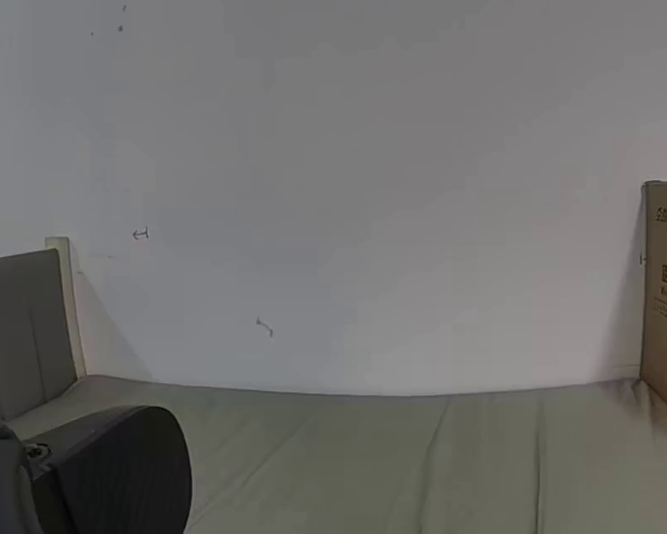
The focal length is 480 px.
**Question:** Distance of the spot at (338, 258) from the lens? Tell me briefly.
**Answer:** Around 111.1 cm.

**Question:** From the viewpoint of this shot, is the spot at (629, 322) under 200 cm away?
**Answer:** yep

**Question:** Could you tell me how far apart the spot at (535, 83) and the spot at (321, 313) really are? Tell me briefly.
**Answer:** Roughly 73.7 cm in a straight line.

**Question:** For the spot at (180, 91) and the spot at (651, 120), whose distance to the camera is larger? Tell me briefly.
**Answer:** The spot at (180, 91), I'd say.

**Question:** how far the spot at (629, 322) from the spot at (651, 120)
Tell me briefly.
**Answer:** Just about 50.6 cm.

